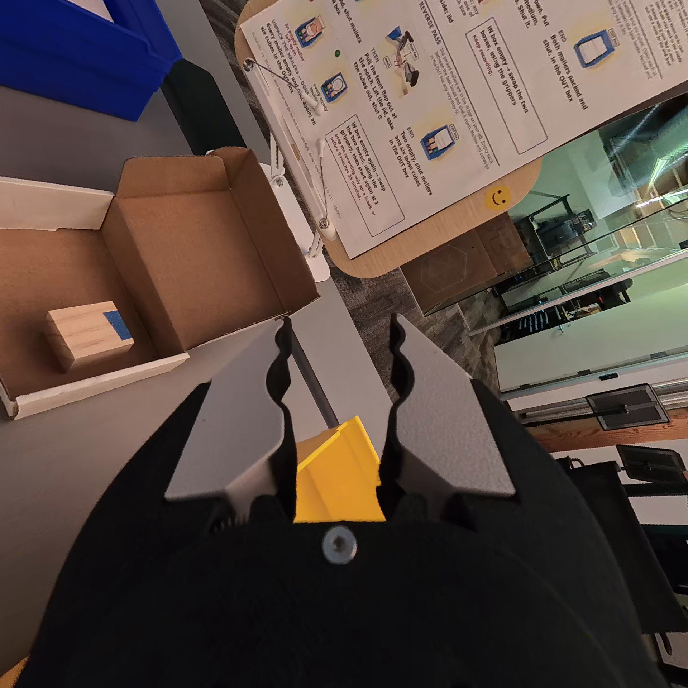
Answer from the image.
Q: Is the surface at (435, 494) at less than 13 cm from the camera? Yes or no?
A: Yes
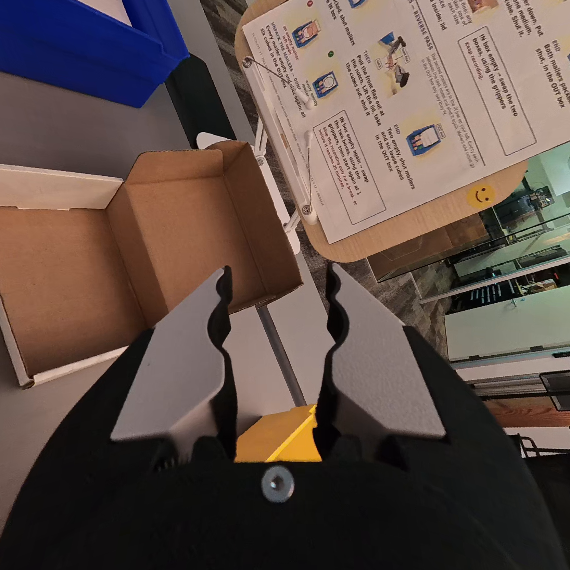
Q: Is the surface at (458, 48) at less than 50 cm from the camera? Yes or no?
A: Yes
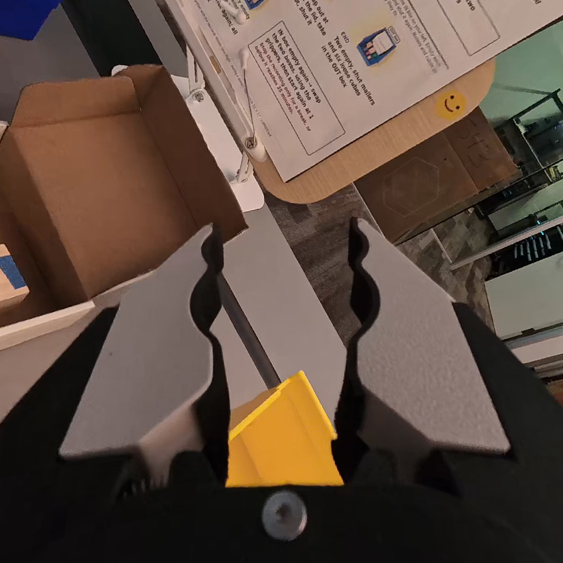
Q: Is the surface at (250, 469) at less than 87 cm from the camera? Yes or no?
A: Yes
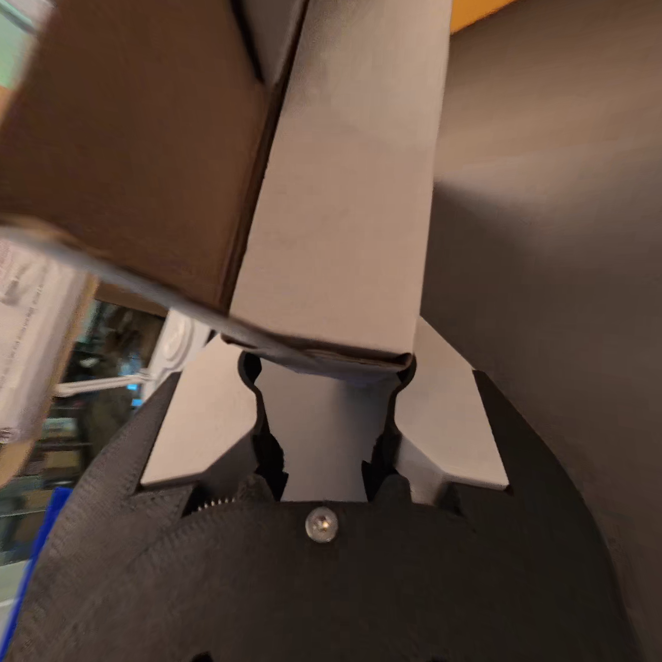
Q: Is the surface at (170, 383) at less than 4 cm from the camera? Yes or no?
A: No
